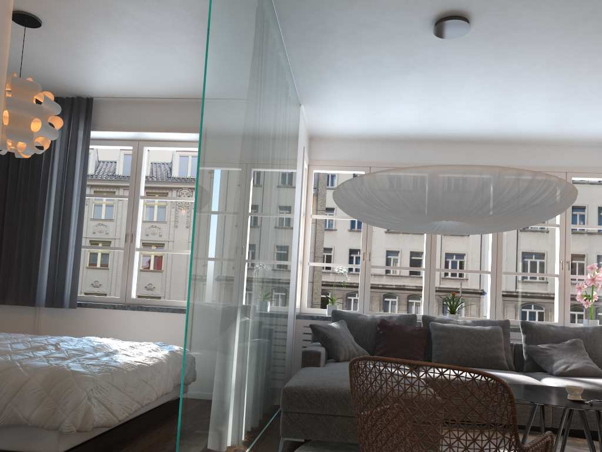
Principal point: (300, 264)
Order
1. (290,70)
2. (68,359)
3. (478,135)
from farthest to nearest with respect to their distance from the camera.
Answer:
(478,135)
(290,70)
(68,359)

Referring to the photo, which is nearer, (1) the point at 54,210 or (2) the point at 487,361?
(2) the point at 487,361

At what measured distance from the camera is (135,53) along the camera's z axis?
4076 mm

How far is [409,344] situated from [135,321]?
8.38 ft

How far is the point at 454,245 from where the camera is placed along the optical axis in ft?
189

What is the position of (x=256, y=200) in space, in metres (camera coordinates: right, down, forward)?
(-0.26, -0.38, 3.05)

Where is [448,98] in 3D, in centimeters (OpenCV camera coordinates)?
(130, -147, 458)

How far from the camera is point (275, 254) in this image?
3.85 metres

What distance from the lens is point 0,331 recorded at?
503 cm

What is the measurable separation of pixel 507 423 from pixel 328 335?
2.82 meters

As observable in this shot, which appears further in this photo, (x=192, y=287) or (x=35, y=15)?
(x=35, y=15)

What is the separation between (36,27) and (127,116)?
140cm

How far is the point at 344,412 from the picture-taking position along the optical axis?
122 inches

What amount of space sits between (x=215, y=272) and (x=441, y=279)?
57870 millimetres

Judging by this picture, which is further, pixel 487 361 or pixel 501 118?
pixel 501 118

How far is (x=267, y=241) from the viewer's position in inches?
137

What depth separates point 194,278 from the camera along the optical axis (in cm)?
196

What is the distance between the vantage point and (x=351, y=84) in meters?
4.40

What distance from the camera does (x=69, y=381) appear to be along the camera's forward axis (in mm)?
2413

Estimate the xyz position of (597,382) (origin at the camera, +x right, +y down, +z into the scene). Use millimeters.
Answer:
(2324, 918, 4081)

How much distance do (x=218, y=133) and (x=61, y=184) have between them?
3341mm

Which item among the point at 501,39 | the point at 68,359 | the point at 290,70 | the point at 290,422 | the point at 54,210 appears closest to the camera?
the point at 68,359

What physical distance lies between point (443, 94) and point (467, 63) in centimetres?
57
